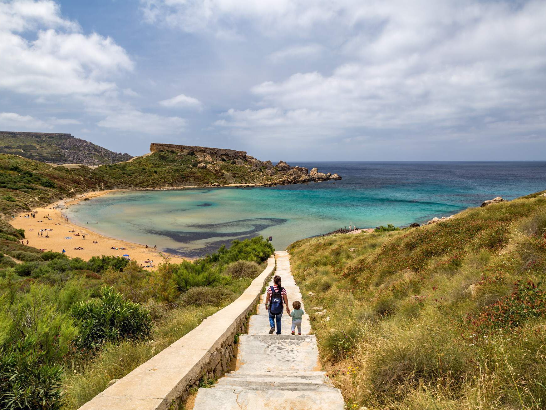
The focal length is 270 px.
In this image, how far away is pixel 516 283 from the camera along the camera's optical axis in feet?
14.1

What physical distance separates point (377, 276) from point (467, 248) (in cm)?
283

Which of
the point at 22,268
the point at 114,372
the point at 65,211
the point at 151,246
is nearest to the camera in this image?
the point at 114,372

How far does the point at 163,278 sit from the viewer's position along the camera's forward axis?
31.9 ft

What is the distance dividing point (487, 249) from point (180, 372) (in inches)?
320

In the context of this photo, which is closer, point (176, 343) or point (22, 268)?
point (176, 343)

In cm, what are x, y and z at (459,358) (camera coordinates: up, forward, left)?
(-176, 315, -212)

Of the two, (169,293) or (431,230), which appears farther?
(431,230)

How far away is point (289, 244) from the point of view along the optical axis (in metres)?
32.7

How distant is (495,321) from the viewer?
3.83 meters

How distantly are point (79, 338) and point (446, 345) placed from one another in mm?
6014

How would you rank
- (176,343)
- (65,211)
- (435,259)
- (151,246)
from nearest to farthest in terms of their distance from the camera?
(176,343), (435,259), (151,246), (65,211)

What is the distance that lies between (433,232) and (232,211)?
47.3 meters

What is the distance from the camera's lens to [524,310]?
3687mm

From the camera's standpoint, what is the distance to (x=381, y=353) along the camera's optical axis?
11.2 feet

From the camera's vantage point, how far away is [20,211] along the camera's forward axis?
43447 mm

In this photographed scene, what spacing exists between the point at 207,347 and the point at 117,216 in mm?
51122

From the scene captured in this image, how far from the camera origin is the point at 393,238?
12939 millimetres

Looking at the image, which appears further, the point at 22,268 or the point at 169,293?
the point at 22,268

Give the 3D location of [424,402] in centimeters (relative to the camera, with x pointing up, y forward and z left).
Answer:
(-180, 251, -138)

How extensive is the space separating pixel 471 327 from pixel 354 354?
1737 mm

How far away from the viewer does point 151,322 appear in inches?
251

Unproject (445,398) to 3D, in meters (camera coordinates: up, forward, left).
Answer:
(-1.82, 2.60, -1.62)
